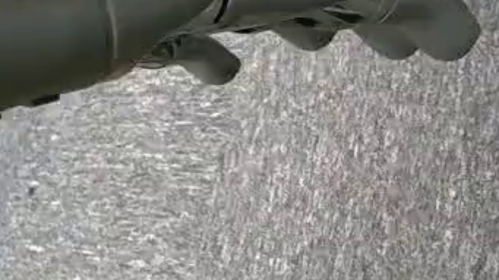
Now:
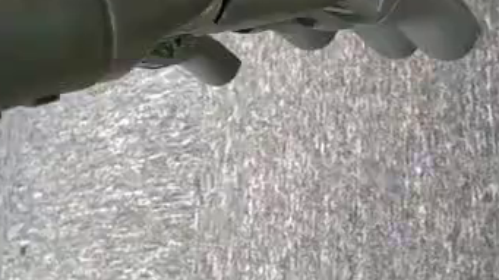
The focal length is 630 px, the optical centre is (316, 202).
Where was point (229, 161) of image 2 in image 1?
[257, 143]
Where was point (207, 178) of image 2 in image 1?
[231, 155]
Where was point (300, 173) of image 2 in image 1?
[329, 171]
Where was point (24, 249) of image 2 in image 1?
[32, 190]
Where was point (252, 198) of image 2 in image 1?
[275, 186]
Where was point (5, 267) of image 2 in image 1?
[10, 204]
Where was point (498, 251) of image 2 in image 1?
out of view
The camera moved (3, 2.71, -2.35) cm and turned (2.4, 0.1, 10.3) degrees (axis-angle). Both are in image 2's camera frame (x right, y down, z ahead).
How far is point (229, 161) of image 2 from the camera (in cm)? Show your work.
Match in image 1: (257, 143)
Lens distortion: small
With the camera's turn undone = (257, 143) rotated by (-2.4, -0.1, -10.3) degrees = (249, 181)
Parallax in x = 249 - 229 = 20 px
Pixels from centre = 249 - 316 = -67 px
Depth = (focal length * move right - pixels from centre * move ahead) / parallax = (630 * 3 - (-67) * (-2.35)) / 20 = (1890 - 157.45) / 20 = 1732.55 / 20 = 86.6 cm
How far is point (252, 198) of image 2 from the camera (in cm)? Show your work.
Match in image 1: (275, 186)
Lens distortion: small
With the camera's turn undone = (275, 186) rotated by (-2.4, -0.1, -10.3) degrees = (274, 220)
Parallax in x = 274 - 252 = 22 px
Pixels from centre = 274 - 316 = -42 px
Depth = (focal length * move right - pixels from centre * move ahead) / parallax = (630 * 3 - (-42) * (-2.35)) / 22 = (1890 - 98.7) / 22 = 1791.3 / 22 = 81.4 cm
